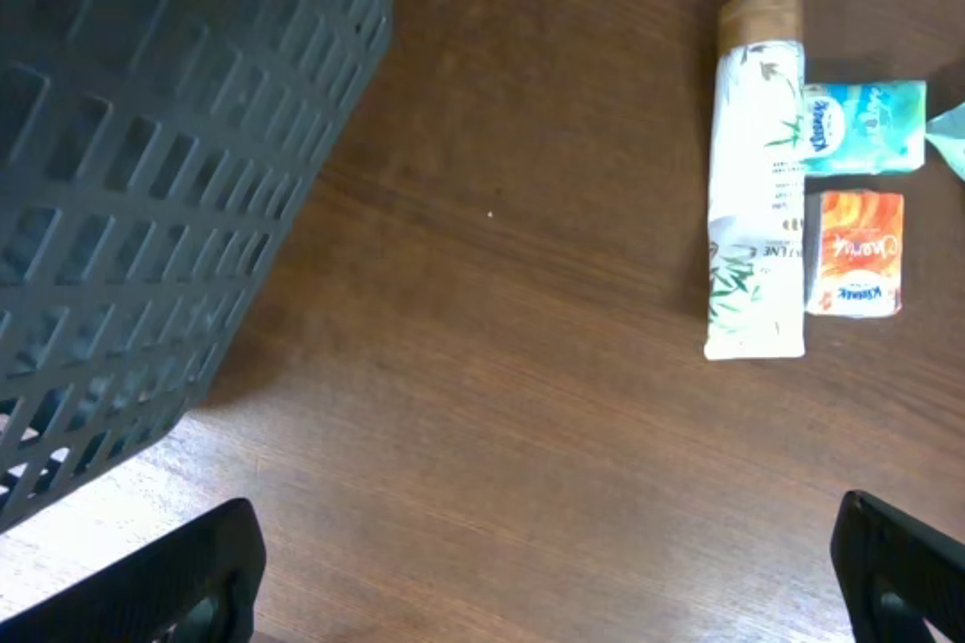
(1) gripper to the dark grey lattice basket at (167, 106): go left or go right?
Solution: Easy: left.
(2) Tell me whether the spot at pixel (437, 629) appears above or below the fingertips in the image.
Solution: In the image, the spot at pixel (437, 629) is below the fingertips.
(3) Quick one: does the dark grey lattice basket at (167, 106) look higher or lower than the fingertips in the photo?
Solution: The dark grey lattice basket at (167, 106) is higher in the photo.
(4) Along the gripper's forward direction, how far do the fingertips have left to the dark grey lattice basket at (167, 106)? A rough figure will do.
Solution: Approx. 0.14 metres.
